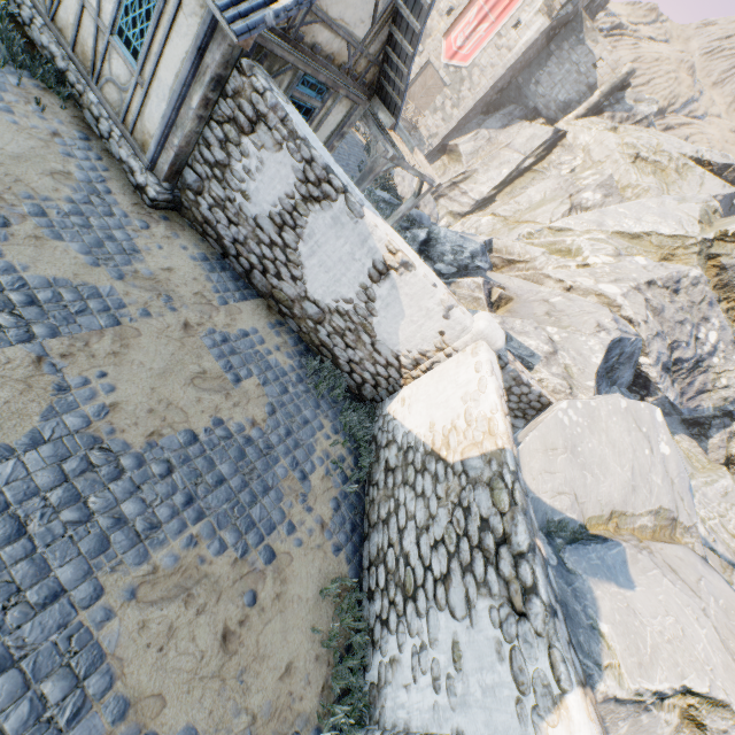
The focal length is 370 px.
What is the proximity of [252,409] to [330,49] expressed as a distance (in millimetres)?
6786

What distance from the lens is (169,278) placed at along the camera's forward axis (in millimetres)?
6383

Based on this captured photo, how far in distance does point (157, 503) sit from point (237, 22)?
6.22m

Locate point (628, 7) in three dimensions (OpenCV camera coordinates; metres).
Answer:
(46.03, -63.43, 64.75)

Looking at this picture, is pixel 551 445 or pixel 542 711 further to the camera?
pixel 551 445

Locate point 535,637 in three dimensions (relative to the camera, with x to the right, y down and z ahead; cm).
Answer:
(174, 280, 381)

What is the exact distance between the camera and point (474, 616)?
438cm

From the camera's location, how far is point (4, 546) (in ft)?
11.5

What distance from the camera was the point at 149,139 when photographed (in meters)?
6.56

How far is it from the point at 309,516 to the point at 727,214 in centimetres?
3757

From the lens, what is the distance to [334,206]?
6.34 meters

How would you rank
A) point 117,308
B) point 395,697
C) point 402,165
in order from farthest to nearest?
1. point 402,165
2. point 117,308
3. point 395,697

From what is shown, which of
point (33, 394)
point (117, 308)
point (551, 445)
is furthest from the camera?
point (551, 445)

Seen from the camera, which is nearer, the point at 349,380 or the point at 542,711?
the point at 542,711

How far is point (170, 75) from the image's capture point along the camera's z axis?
593 cm

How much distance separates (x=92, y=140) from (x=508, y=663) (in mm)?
10214

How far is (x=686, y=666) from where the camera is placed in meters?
4.08

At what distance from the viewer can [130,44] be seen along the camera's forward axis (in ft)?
20.1

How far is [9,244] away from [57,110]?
3476 millimetres

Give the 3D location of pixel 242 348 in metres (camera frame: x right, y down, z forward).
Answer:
(-2.28, -0.35, 6.72)

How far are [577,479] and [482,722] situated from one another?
159 inches

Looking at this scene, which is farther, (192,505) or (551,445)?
(551,445)

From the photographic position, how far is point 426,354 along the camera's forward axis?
7.19m
